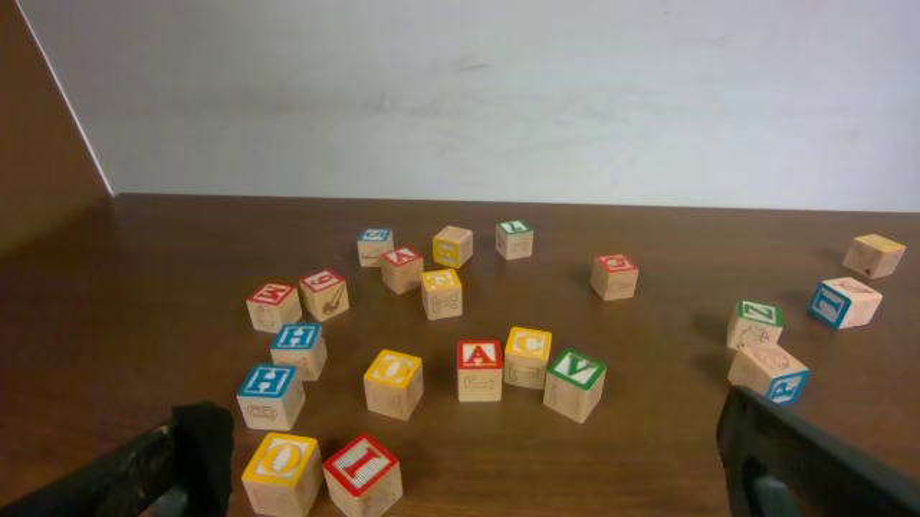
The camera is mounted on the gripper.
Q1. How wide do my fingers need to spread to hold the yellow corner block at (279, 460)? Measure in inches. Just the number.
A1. 1.2

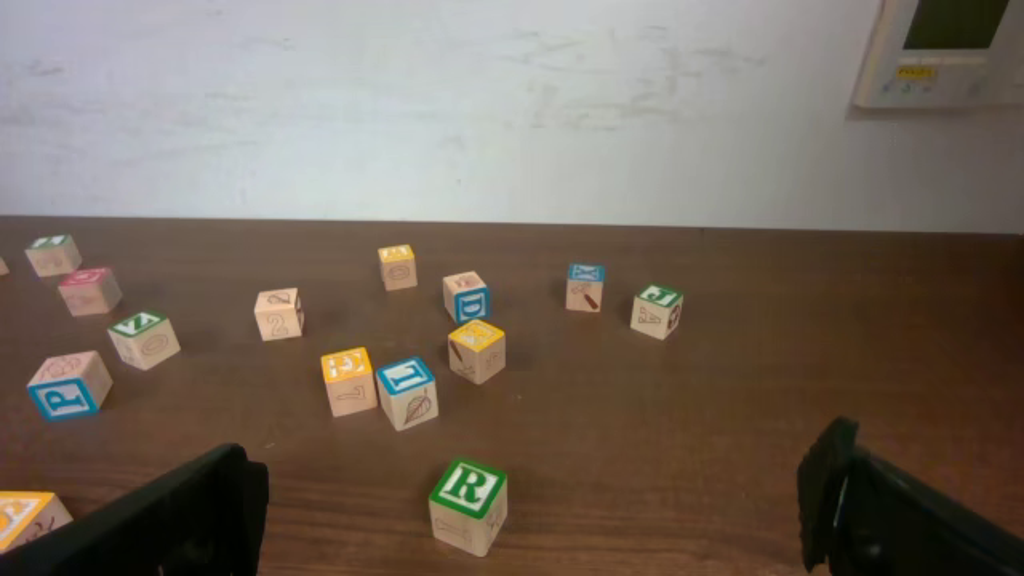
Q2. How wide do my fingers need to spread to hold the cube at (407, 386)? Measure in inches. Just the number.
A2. 1.3

